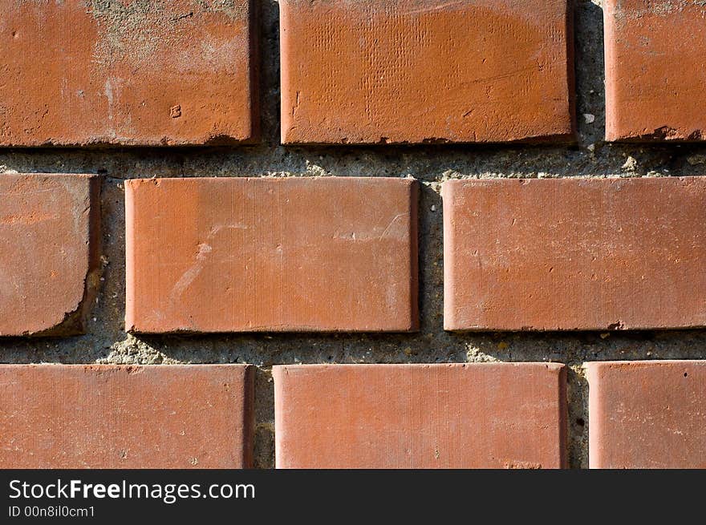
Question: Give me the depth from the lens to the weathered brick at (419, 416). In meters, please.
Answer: 0.453 m

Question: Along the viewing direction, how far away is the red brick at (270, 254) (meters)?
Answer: 0.450 m

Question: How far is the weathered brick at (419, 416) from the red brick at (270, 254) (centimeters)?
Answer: 9.1 cm

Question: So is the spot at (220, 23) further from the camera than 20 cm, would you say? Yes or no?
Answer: yes

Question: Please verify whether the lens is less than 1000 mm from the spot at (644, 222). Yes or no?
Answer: yes

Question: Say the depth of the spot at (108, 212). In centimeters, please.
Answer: 45.7 cm

